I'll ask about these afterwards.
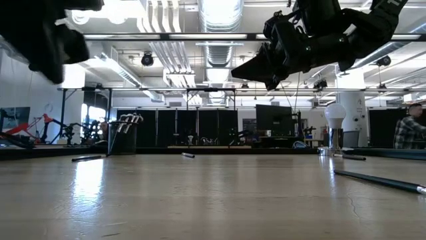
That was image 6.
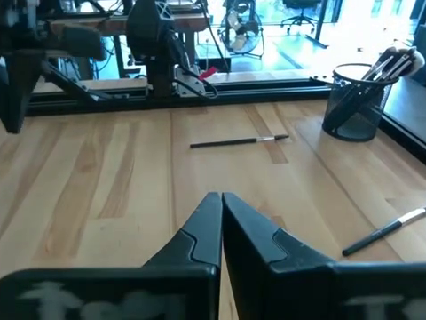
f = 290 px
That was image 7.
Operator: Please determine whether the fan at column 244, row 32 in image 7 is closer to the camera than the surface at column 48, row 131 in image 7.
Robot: No
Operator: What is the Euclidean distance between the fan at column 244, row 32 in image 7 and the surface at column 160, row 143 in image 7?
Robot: 344 cm
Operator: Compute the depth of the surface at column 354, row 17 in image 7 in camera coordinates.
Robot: 384 cm
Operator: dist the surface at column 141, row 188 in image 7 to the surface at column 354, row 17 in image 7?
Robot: 440 cm
